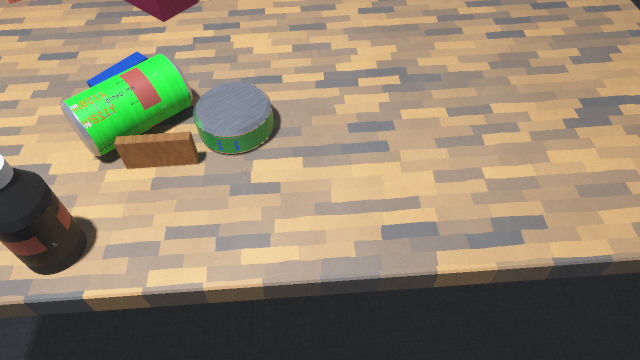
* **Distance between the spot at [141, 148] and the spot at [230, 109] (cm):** 10.0 centimeters
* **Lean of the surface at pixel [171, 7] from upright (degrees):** 0°
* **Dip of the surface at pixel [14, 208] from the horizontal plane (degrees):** 59°
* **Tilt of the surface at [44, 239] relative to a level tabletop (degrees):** 90°
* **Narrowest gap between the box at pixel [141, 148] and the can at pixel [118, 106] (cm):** 0.9 centimeters
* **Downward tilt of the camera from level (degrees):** 51°
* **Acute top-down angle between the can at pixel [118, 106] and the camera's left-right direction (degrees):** 43°
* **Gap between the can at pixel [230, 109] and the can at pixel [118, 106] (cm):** 1.2 centimeters
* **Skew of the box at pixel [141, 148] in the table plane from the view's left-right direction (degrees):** 4°
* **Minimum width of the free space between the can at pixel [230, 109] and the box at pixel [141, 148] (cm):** 1.3 centimeters
